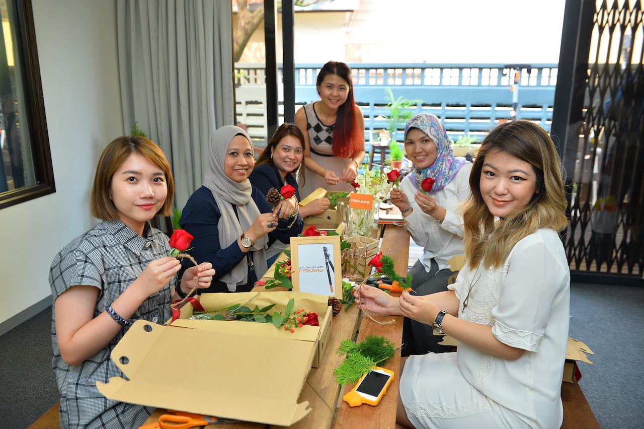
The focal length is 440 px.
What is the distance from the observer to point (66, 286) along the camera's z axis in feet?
3.90

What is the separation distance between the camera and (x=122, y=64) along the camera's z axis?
3.93 meters

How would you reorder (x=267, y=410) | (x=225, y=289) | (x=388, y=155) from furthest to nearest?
(x=388, y=155), (x=225, y=289), (x=267, y=410)

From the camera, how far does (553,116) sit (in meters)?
3.57

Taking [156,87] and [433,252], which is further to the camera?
[156,87]

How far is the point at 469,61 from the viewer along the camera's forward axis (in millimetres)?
7395

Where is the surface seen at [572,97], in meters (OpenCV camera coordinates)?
(1.97, -0.91, 3.47)

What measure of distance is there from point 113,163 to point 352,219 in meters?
1.20

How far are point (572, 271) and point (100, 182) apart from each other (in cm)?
382

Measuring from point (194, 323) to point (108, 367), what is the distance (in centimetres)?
34

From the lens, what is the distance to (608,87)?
3.41 metres

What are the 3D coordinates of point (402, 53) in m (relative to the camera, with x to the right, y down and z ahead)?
(1.53, -3.06, 8.41)

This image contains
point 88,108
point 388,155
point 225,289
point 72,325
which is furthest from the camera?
point 388,155

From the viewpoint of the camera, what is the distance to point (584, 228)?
3.73 metres

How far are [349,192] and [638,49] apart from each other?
2.53m

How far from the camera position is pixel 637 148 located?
3451 mm

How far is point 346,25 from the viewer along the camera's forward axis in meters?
8.63

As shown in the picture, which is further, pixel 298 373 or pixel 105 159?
pixel 105 159

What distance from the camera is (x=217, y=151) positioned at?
212 centimetres

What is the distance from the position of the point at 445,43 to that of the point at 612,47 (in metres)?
4.94

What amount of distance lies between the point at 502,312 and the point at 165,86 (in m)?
3.62

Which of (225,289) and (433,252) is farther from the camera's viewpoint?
(433,252)

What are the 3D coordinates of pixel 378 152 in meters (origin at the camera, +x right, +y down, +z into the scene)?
(0.91, -1.00, 7.19)
